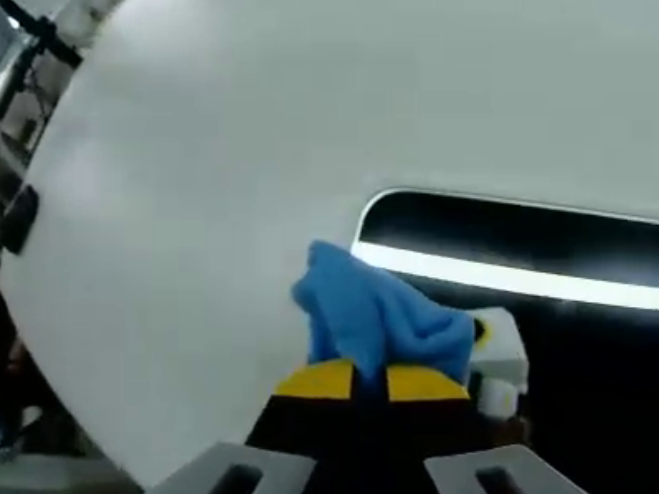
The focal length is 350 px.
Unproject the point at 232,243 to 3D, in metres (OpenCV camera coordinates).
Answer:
(-0.052, -0.001, 0.183)

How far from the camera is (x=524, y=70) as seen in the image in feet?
0.47

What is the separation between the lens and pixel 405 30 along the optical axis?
0.585ft

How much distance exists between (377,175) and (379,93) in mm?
50

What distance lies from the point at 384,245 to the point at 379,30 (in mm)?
139

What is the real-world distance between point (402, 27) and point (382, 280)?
15.8 cm

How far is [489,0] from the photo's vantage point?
0.16 m

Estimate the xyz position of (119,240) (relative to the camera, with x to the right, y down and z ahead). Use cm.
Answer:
(-15.5, -0.1, 22.5)

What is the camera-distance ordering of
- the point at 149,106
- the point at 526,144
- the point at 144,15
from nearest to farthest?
the point at 526,144 → the point at 149,106 → the point at 144,15

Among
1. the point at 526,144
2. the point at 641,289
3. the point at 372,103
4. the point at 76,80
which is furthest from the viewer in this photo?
the point at 76,80

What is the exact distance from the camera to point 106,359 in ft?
0.67

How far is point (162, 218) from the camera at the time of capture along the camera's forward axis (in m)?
0.21

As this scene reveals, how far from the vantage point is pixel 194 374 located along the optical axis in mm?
172

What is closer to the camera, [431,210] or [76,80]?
[431,210]

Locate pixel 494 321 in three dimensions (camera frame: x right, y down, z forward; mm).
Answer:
(60, 29, 117)

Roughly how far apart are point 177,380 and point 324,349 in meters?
0.11

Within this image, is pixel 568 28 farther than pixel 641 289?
Yes

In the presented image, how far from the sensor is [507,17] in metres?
0.15

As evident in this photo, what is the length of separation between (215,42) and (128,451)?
0.33 metres

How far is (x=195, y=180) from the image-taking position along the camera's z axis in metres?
0.21

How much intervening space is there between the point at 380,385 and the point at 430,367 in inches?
0.76

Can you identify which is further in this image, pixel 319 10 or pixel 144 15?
pixel 144 15

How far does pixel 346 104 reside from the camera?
0.18 m
